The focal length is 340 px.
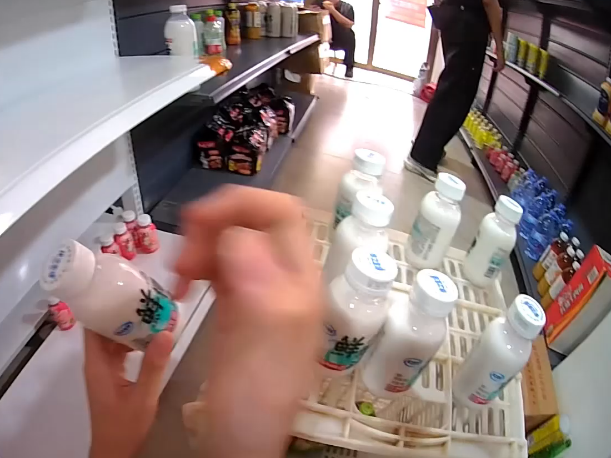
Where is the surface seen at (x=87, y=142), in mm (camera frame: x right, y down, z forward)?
(-259, -116, 350)

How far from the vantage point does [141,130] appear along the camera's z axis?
1.133 metres

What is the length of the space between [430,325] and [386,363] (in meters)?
0.051

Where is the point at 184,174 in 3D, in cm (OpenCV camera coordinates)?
(-49.4, -23.4, 135.0)

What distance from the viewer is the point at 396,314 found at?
0.926 ft

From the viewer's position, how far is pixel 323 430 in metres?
0.269

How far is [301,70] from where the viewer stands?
7.520 ft

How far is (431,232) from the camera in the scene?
418 mm

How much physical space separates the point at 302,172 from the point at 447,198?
120.88 inches

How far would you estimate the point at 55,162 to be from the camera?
0.307m

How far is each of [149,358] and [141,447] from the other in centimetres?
8.2

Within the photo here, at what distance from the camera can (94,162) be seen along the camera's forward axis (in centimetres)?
75.0

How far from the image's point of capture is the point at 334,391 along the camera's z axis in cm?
31.4

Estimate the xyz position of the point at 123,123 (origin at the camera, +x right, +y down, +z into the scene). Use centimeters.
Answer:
(-23.8, -15.2, 40.7)

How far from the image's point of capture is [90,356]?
21.5cm
